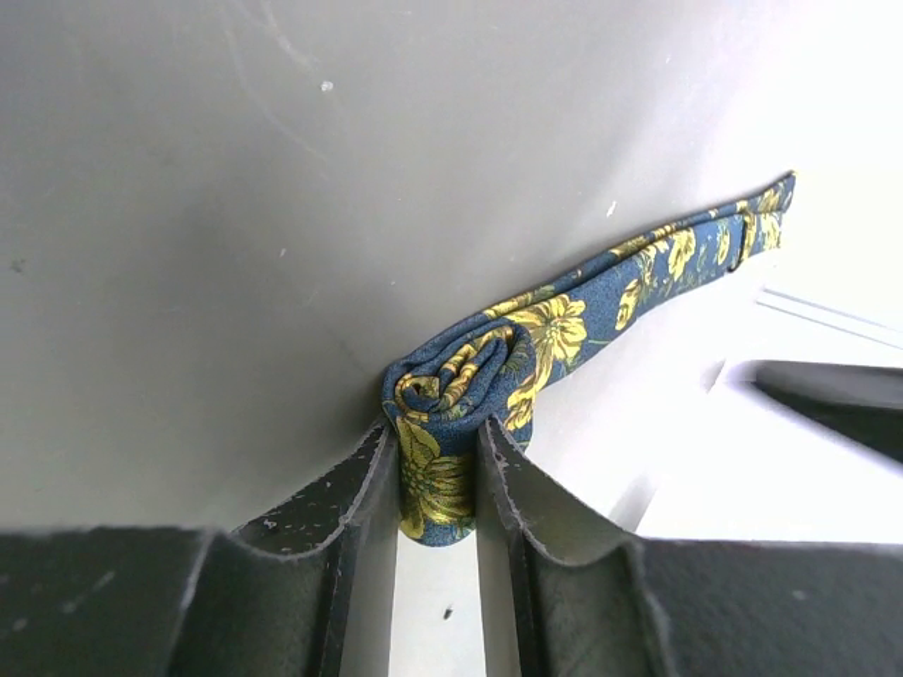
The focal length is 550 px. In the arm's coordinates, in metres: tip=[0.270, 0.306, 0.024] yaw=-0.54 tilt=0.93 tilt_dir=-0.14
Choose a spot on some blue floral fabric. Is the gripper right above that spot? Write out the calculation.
Blue floral fabric: at (487, 366)
Going straight down, the gripper lands at: (408, 403)
Offset right in the picture ≈ 0.013 m
Offset up in the picture ≈ 0.013 m
Picture right, in the arm's axes = (cos(yaw), sin(yaw)) = (cos(-0.54), sin(-0.54)) = (0.858, -0.514)
Picture up, in the arm's axes = (-sin(yaw), cos(yaw)) = (0.514, 0.858)
Move = offset right × picture right + offset up × picture up = 0.013 × (0.858, -0.514) + 0.013 × (0.514, 0.858) = (0.018, 0.004) m
New position = tip + move = (0.270, 0.306) + (0.018, 0.004) = (0.288, 0.310) m
Length of the move = √(0.018² + 0.004²) = 0.018 m
Lined up (within 0.02 m)? 0.018 < 0.02, so yes
